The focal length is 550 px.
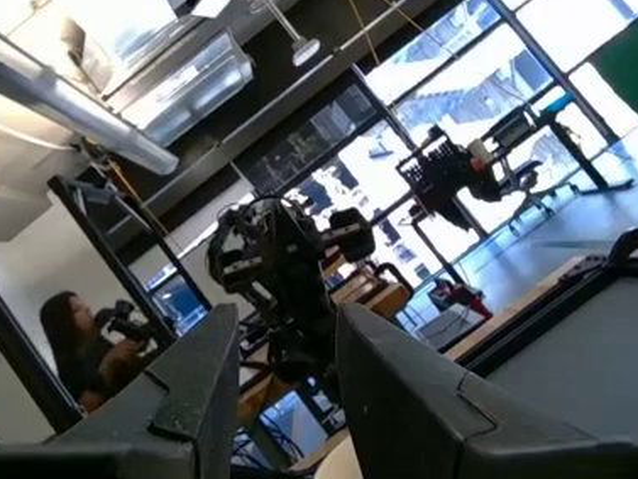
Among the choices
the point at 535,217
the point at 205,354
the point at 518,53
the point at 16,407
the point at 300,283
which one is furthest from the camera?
the point at 518,53

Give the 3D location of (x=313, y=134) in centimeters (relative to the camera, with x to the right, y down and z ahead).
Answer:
(-5.4, -86.8, 460.6)

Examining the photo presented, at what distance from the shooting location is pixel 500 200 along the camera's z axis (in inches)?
149.47

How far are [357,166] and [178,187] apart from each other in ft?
4.91

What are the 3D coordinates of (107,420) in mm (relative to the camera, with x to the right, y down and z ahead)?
(-24, 20, 60)

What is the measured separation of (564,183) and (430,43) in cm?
159.8

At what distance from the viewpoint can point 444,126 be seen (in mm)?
4536

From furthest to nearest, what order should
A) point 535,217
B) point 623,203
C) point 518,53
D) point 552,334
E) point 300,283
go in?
point 518,53 → point 535,217 → point 623,203 → point 552,334 → point 300,283

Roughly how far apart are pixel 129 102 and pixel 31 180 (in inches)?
38.10

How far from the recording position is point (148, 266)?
2.19 metres

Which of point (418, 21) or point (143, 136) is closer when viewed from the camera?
point (143, 136)

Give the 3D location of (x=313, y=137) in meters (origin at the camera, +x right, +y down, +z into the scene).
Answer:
(-0.054, -0.839, 4.603)

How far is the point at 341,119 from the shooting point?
4.60 m

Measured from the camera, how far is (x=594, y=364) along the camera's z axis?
0.61 m

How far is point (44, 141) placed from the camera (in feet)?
11.80

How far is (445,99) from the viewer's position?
4.55m

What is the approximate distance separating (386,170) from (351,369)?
4522 mm

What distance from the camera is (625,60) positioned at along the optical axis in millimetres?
3799

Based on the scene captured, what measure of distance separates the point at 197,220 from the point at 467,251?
2.16 meters

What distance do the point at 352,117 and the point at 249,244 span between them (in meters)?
4.08

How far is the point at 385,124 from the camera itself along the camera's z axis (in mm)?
4569

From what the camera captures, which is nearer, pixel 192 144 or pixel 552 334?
pixel 552 334
